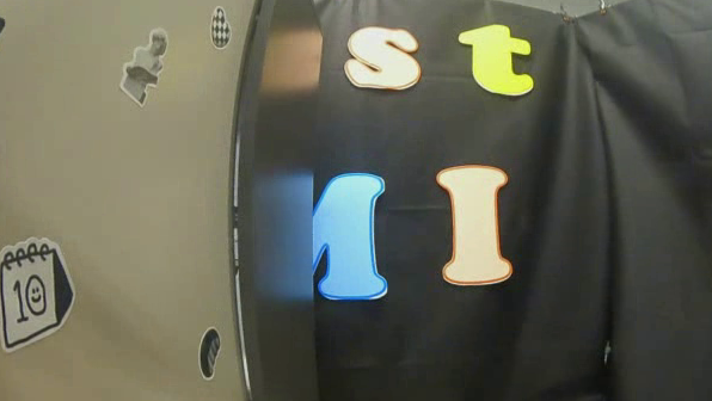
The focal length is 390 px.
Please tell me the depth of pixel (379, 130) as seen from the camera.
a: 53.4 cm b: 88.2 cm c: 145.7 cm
b
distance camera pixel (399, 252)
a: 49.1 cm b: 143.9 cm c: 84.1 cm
c
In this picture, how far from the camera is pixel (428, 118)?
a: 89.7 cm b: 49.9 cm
a
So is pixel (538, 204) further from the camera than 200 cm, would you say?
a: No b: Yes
a
